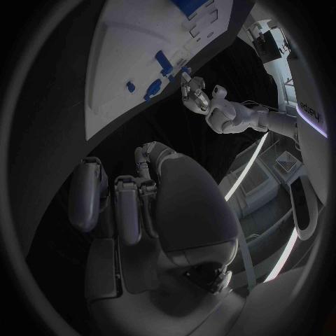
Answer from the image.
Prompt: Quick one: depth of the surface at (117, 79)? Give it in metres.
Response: ~0.105 m.

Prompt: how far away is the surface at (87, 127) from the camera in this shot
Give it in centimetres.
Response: ~14.6 cm.

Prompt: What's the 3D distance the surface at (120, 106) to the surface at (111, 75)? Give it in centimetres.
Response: ~13.4 cm.

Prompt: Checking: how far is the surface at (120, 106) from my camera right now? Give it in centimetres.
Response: ~21.2 cm.

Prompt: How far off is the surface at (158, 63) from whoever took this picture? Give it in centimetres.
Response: ~15.8 cm.

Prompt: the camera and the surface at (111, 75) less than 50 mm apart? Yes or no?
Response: No.

